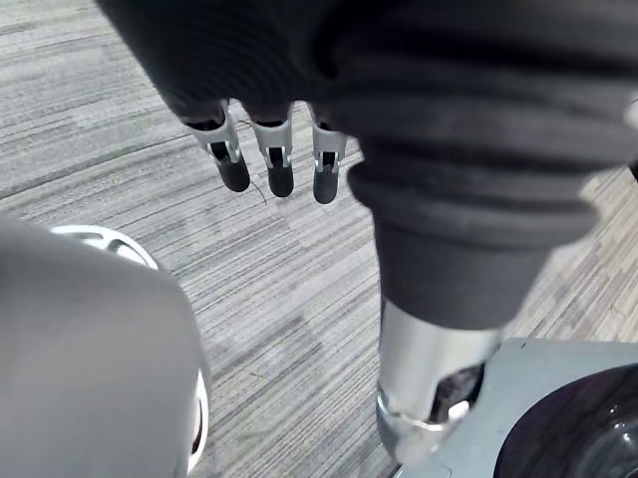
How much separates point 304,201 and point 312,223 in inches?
2.09

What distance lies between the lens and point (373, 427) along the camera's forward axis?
62.7 cm

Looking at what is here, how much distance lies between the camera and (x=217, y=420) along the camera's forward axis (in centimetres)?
52.3

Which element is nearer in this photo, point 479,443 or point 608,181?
point 479,443

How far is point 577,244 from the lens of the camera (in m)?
1.002

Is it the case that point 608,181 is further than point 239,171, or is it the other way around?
point 608,181

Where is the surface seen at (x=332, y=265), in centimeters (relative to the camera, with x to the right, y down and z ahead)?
(1.3, 3.6, 66.9)

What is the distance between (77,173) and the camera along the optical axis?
1.757 feet

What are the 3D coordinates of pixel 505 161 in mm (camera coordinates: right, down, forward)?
(29, -14, 49)

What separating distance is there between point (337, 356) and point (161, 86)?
0.619m

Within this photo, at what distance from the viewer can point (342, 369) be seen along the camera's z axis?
62.7 centimetres

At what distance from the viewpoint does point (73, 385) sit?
126 mm

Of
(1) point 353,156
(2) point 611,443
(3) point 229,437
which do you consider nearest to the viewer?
(2) point 611,443

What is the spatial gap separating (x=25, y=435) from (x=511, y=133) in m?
0.177

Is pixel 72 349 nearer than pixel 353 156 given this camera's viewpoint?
Yes

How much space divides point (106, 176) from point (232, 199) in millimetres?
223

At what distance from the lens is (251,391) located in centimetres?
55.2

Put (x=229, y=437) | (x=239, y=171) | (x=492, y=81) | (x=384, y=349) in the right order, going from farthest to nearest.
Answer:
(x=229, y=437) > (x=239, y=171) > (x=384, y=349) > (x=492, y=81)

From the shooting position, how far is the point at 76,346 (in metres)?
0.131

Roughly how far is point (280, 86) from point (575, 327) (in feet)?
4.020

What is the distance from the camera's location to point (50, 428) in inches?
4.58

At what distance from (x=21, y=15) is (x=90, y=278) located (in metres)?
0.777

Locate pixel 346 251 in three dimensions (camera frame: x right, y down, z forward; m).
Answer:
(0.046, 0.005, 0.689)
